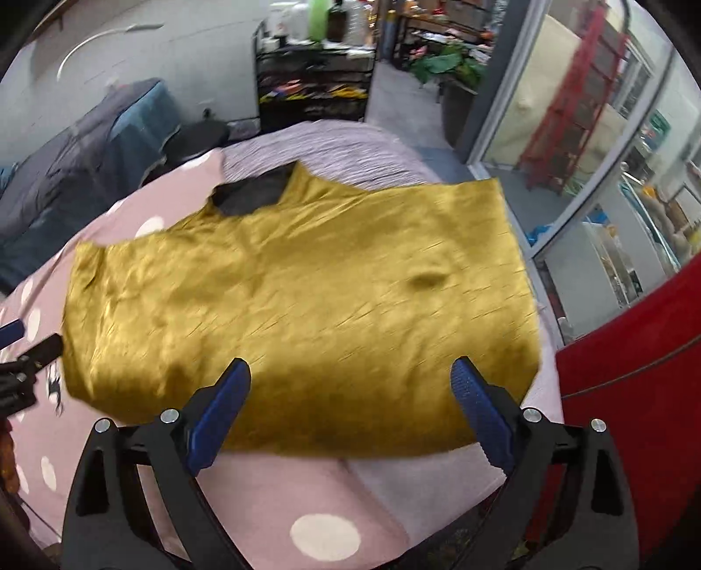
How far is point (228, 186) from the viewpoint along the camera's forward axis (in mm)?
342

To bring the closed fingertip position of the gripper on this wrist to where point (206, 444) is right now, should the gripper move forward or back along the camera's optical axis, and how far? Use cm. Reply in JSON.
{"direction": "back", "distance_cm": 6.3}

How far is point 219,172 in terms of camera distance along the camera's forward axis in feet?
1.36

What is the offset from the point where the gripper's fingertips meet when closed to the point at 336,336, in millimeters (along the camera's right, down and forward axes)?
(-10, -1, 52)

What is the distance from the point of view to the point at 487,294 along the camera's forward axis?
0.18 metres

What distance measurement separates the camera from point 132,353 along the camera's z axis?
19.3cm

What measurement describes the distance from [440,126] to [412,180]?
2407 mm

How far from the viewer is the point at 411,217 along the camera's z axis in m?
0.22

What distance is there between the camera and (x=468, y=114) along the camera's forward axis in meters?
1.57

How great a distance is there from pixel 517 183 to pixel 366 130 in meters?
1.76

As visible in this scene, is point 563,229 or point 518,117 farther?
point 518,117

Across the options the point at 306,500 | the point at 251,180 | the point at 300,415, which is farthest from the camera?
the point at 251,180

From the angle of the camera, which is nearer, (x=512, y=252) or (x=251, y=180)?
(x=512, y=252)

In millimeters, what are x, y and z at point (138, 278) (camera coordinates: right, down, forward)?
(-236, -6, 235)

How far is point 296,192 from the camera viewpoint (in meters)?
0.31

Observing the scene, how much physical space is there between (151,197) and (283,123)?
0.50 meters

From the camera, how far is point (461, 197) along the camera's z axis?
0.22 metres

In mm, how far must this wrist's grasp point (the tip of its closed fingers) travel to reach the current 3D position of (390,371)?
57

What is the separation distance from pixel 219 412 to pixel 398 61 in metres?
4.69

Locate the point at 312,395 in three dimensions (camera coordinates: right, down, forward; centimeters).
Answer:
(-2.5, 7.7, 17.3)

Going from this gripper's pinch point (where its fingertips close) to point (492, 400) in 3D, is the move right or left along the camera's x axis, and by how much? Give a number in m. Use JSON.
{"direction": "right", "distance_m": 0.048}

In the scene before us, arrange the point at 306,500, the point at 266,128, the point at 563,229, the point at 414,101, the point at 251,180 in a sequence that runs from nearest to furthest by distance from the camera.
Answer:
the point at 306,500 → the point at 251,180 → the point at 266,128 → the point at 563,229 → the point at 414,101

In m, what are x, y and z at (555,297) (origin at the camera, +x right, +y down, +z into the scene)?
(1.090, 0.071, 1.111)

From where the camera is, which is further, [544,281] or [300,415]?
[544,281]

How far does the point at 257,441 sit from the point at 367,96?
2.891 ft

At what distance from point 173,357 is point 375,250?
19.6 cm

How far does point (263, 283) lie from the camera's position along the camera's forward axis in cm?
21.0
